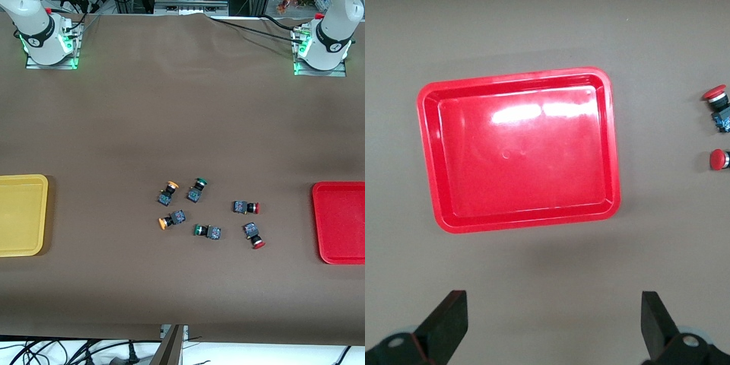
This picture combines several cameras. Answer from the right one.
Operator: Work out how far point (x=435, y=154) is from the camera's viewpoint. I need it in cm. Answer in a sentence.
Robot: From the lens, point (x=435, y=154) is about 53.5 cm away.
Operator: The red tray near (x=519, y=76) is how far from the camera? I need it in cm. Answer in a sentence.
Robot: In this image, the depth of the red tray near (x=519, y=76) is roughly 49.8 cm.
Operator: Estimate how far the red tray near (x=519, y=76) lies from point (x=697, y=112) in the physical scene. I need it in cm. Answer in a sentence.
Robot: The Euclidean distance from point (x=697, y=112) to the red tray near (x=519, y=76) measures 32.1 cm.
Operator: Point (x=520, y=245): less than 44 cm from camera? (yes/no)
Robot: No.
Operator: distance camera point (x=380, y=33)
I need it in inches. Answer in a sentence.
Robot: From the lens, point (x=380, y=33) is about 21.2 in away.
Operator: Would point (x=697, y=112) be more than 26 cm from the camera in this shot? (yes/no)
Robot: Yes.
